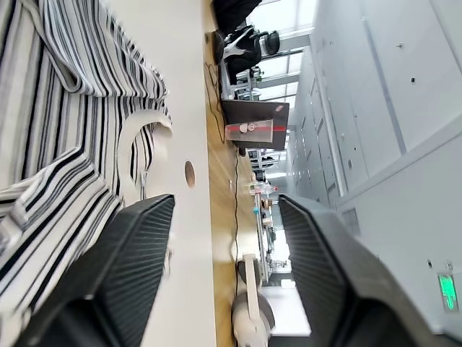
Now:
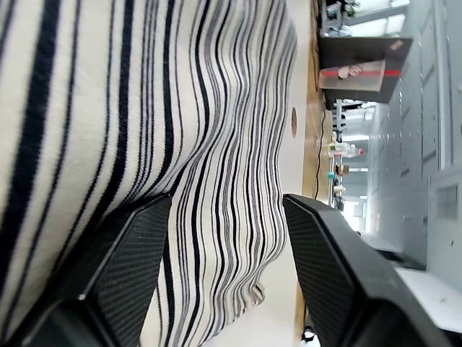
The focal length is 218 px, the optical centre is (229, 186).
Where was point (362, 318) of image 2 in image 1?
on the gripper
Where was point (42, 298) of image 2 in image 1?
on the gripper
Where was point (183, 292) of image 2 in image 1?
out of view
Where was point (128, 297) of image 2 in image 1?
on the gripper
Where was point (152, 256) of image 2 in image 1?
on the gripper
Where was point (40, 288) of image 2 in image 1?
on the gripper
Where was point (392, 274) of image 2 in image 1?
on the gripper
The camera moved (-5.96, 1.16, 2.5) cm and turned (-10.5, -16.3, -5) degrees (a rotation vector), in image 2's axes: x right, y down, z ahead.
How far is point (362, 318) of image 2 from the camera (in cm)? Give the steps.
Same point in image 1: it moves with the camera, so can't triangulate
Depth ≈ 5.3 cm
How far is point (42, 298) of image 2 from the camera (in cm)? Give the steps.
Same point in image 1: it moves with the camera, so can't triangulate
Depth ≈ 5.5 cm
